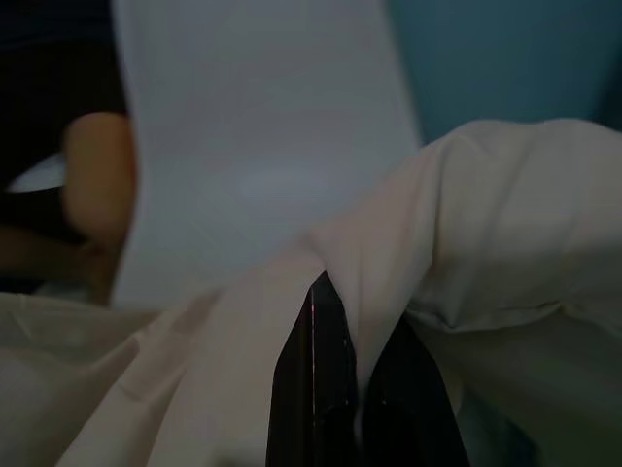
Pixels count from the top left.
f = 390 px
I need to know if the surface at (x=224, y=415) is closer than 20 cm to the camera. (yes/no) Yes.
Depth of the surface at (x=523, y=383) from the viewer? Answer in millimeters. It's 87 mm away.
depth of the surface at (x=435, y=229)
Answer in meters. It's roughly 0.077 m from the lens.
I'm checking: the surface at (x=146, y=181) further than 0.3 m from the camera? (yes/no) Yes.
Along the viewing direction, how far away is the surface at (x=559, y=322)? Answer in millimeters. Approximately 85 mm.
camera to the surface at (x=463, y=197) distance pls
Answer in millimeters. Close to 78 mm.
